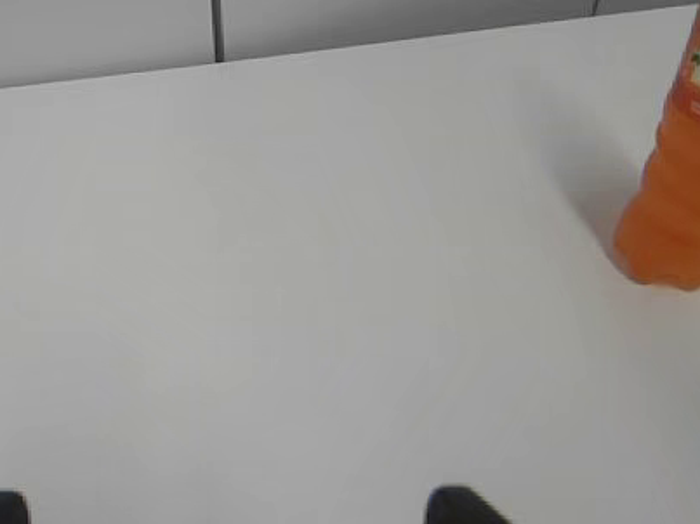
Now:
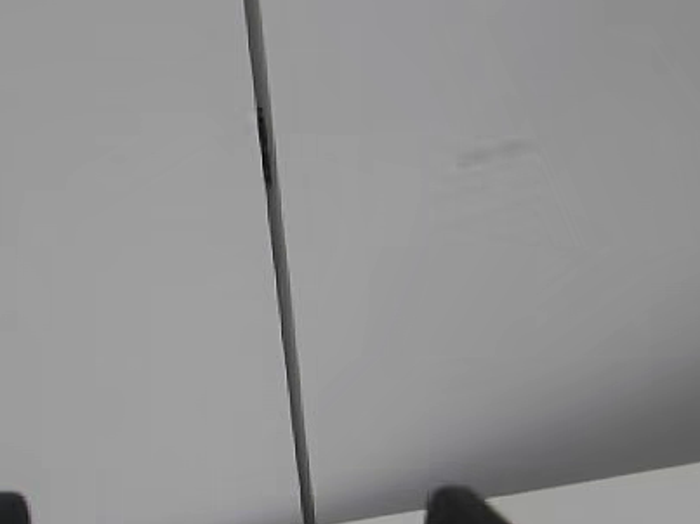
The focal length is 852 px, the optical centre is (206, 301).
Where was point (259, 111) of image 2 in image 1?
out of view
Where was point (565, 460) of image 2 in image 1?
[423, 16]
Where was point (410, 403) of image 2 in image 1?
out of view
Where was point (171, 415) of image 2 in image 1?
out of view
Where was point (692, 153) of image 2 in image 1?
out of view
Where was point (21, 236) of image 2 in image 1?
out of view
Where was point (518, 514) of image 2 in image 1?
[375, 39]
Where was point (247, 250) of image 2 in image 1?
out of view
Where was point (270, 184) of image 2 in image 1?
out of view
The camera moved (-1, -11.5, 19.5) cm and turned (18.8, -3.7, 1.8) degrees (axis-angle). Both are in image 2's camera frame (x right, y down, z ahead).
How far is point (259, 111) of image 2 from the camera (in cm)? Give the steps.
In image 1: out of view, so can't triangulate
Depth: about 46.6 cm
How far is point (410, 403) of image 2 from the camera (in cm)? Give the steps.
In image 1: out of view, so can't triangulate
Depth: about 56.5 cm
